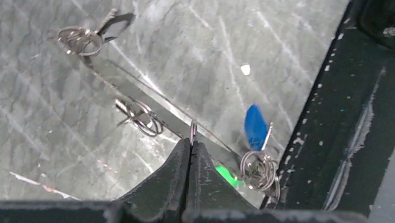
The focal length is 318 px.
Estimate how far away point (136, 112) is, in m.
0.28
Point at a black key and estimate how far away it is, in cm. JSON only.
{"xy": [118, 22], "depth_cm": 27.9}
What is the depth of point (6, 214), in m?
0.03
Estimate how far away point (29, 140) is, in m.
0.26
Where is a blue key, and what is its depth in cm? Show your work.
Position in the image: (253, 128)
Endpoints: (249, 105), (263, 148)
Size in pixels = √((263 − 249)² + (148 − 105)²) = 45 px
True size ≈ 4.4 cm
Depth = focal length × true size / size in pixels = 318 × 4.4 / 45 = 31.1 cm
